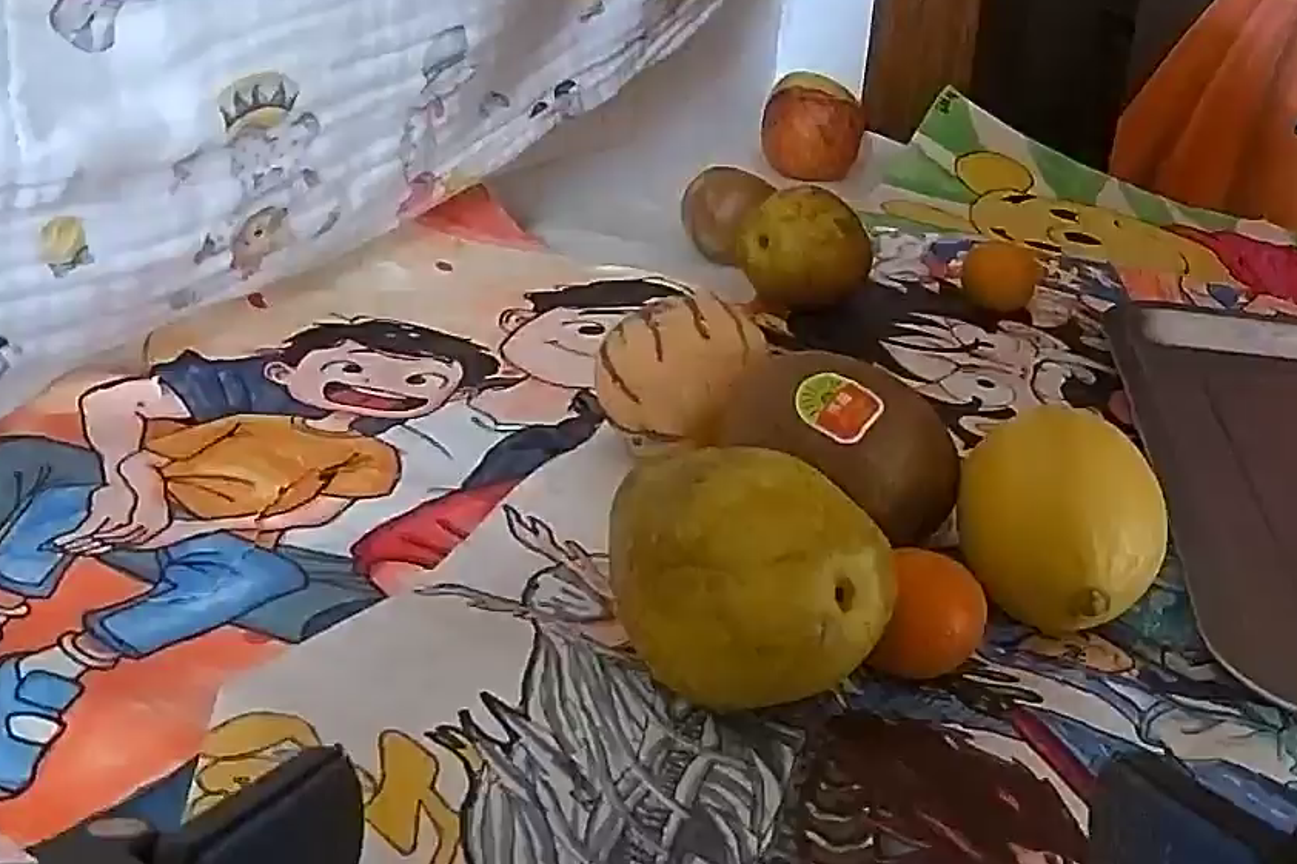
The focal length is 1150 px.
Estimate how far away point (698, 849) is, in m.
0.193
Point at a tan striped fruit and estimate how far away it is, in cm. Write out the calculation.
Location: (675, 370)
Opposite edges: (627, 431), (717, 298)
Apparent size = sqrt((717 - 627)**2 + (431 - 298)**2) = 161 px
True size ~ 4.6 cm
Depth = focal length * true size / apparent size = 1150 * 4.6 / 161 = 32.9 cm
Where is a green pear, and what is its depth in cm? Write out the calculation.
Location: (752, 578)
Opposite edges: (610, 586), (893, 567)
Apparent size = sqrt((893 - 610)**2 + (586 - 567)**2) = 284 px
True size ~ 5.7 cm
Depth = focal length * true size / apparent size = 1150 * 5.7 / 284 = 23.1 cm
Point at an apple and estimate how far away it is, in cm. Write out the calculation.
Location: (814, 131)
Opposite edges: (761, 116), (861, 139)
Apparent size = sqrt((861 - 761)**2 + (139 - 116)**2) = 103 px
True size ~ 6.3 cm
Depth = focal length * true size / apparent size = 1150 * 6.3 / 103 = 70.3 cm
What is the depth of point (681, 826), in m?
0.198
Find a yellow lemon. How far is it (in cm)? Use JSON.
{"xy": [1065, 516], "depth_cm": 26.3}
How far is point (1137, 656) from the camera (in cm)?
26.9
